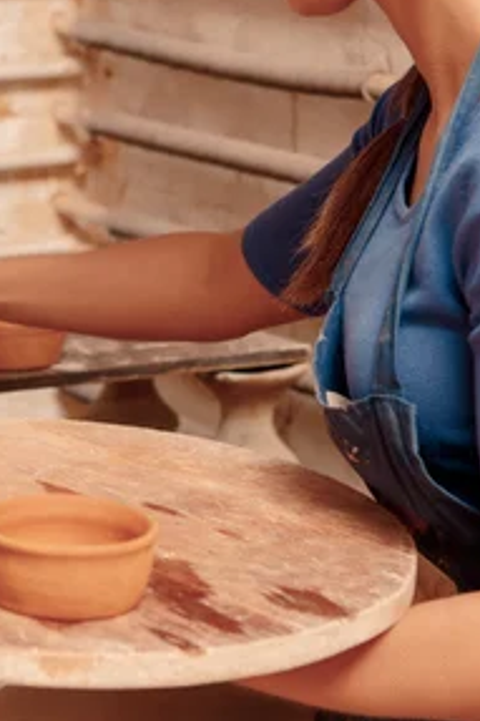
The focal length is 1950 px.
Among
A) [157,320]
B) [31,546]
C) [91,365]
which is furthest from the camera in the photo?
[91,365]

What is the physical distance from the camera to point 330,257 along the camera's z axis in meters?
2.22

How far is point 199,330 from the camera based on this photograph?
2610 millimetres

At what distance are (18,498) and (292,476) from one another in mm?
428

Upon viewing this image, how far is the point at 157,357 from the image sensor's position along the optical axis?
344cm

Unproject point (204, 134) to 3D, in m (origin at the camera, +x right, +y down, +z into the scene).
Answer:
(-0.08, -0.53, 4.54)

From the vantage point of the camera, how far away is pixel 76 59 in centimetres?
511

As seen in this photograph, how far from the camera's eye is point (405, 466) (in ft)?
6.34

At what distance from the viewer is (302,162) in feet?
13.7

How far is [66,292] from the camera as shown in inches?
104

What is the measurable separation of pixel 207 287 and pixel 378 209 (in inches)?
21.9

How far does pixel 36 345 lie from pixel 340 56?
45.7 inches

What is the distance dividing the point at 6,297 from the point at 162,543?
2.73 feet

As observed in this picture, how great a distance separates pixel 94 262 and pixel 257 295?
24 centimetres

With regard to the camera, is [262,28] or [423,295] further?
[262,28]

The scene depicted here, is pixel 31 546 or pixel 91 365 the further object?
pixel 91 365

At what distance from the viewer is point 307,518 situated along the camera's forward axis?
204cm

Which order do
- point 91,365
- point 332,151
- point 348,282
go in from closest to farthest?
point 348,282
point 91,365
point 332,151

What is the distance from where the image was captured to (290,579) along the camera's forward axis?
185 cm

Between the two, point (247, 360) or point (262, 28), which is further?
point (262, 28)

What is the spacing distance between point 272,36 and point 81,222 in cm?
99

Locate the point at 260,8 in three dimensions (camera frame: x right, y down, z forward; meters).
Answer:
(0.05, -0.79, 4.37)

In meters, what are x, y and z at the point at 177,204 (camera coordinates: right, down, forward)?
(-0.16, -0.39, 4.84)
